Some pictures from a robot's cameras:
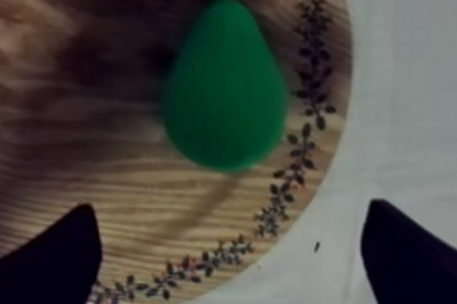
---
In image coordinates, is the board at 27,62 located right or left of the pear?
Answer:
left
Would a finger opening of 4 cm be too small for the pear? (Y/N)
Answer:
Y
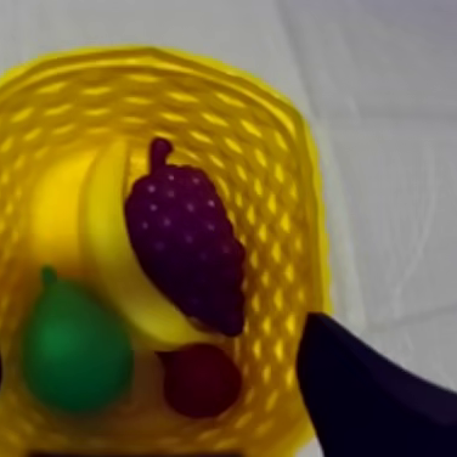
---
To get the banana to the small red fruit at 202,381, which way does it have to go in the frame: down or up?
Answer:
down
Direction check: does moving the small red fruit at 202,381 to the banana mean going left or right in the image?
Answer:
left
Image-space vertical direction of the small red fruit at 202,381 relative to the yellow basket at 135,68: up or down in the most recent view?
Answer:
down
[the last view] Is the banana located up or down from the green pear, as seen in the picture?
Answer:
up
